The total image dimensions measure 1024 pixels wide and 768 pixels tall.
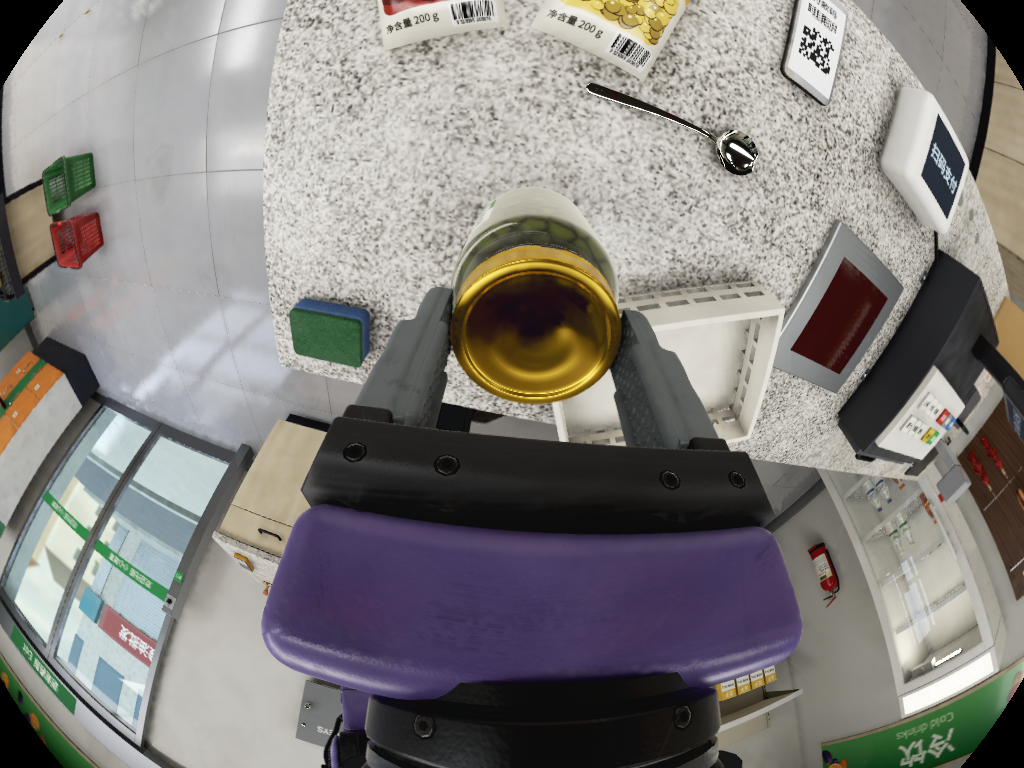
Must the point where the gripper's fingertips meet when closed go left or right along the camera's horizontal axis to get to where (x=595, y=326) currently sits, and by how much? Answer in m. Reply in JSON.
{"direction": "right", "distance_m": 0.023}

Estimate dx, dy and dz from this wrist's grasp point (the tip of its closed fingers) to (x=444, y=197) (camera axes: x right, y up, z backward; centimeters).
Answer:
(-7.4, 15.1, -15.0)

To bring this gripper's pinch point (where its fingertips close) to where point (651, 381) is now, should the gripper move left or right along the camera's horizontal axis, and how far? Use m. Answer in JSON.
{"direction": "right", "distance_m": 0.034}

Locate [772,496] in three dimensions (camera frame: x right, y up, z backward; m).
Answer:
(2.076, -0.896, -2.208)

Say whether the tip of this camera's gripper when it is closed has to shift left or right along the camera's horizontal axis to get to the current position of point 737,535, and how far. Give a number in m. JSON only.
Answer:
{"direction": "right", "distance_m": 0.033}

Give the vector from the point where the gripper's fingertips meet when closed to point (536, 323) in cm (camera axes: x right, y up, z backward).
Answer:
(-0.1, -0.2, 1.5)

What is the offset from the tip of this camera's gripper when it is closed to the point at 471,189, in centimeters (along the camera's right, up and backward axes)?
(-4.8, 15.6, -14.5)

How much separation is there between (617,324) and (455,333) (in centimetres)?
6.4

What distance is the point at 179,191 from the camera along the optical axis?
0.905 m

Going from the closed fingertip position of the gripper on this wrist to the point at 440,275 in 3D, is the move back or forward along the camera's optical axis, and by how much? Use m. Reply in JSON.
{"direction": "forward", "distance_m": 0.203}

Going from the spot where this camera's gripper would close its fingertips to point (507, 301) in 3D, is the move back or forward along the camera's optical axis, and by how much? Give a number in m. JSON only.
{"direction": "back", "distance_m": 0.020}

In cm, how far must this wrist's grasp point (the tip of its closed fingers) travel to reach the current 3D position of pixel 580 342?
2.2

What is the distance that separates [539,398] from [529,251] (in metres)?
0.066

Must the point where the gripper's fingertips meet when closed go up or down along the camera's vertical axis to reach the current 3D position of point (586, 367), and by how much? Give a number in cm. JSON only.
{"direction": "down", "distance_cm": 1.8}

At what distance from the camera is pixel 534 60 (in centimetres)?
21.5

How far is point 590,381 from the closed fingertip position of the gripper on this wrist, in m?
0.034

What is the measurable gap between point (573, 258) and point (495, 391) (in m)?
0.067

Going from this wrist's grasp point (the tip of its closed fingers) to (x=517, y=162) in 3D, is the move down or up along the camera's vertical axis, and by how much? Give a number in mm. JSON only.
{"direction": "up", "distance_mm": 175}

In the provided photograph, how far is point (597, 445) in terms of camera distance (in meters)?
0.070

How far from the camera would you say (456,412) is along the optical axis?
3.795ft
